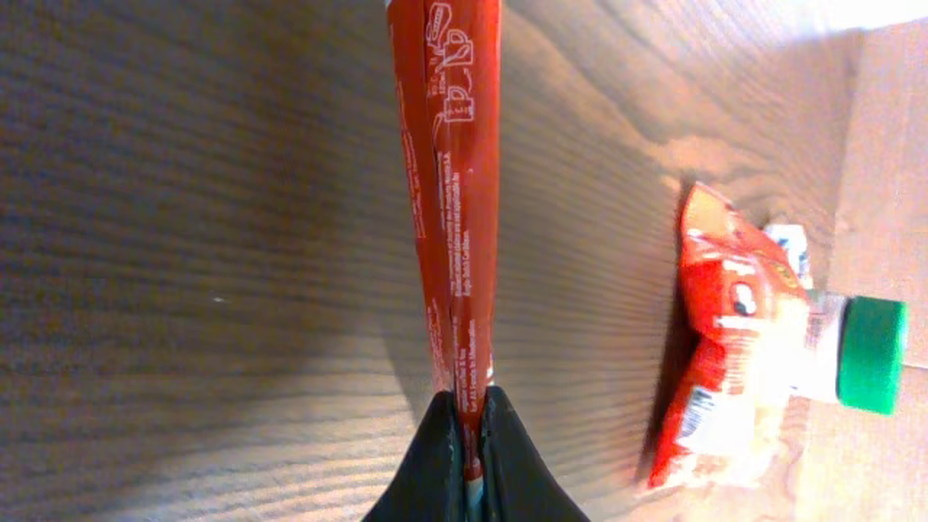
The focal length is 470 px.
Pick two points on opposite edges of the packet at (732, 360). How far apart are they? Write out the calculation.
Real size ≈ 14.6 cm
Endpoints: (717, 483), (750, 224)
Apparent size = √((750 − 717)² + (483 − 224)²) = 261 px
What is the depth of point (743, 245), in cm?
25.6
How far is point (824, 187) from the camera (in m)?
0.499
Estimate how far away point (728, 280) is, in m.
0.229
